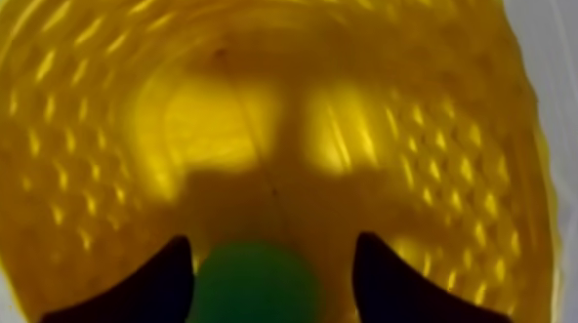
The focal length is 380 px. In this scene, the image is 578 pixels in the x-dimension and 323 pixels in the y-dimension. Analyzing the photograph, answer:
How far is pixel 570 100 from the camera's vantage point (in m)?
0.20

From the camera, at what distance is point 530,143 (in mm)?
202

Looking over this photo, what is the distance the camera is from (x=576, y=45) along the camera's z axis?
20.3 cm

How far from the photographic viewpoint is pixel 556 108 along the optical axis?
20.4 cm

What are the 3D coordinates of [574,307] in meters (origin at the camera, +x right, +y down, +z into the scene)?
(0.219, 0.112, 0.213)

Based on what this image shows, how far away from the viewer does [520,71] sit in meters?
0.20

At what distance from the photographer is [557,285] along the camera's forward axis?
0.21 metres

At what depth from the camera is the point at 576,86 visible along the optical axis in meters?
0.20

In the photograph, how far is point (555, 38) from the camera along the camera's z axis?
0.662 ft

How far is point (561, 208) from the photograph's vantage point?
8.17 inches

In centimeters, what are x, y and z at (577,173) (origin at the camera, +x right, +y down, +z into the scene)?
(20.1, 0.8, 20.7)

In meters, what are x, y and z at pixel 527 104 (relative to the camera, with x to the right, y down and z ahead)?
(0.150, -0.036, 0.202)
